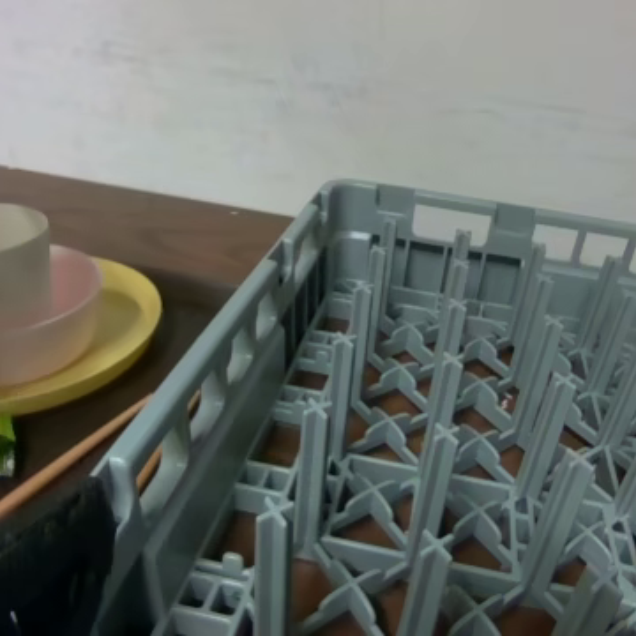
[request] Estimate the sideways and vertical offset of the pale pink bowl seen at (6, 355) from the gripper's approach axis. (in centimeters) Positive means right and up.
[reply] (-21.5, -8.3)
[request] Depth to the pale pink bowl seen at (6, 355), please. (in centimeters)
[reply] 32.2
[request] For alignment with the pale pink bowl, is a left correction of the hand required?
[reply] Yes.
